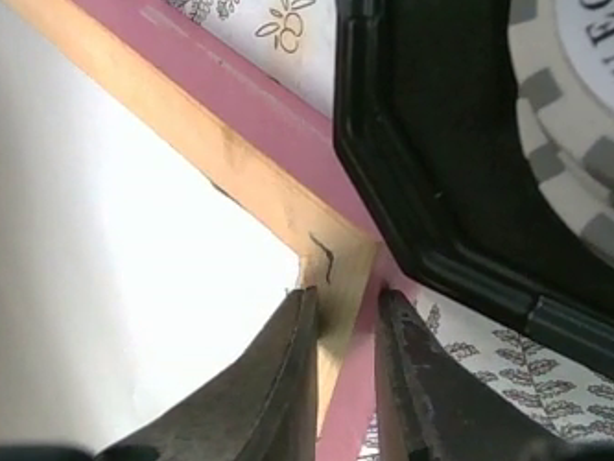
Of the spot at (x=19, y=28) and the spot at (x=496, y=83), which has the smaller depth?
The spot at (x=496, y=83)
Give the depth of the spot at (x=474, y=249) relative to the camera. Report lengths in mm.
77mm
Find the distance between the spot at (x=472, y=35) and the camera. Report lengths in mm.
69mm
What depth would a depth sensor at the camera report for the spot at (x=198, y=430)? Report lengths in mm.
82mm
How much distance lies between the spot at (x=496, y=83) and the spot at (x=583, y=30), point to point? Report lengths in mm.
11mm
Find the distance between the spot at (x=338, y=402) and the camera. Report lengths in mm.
164mm
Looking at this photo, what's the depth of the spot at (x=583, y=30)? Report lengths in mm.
59mm
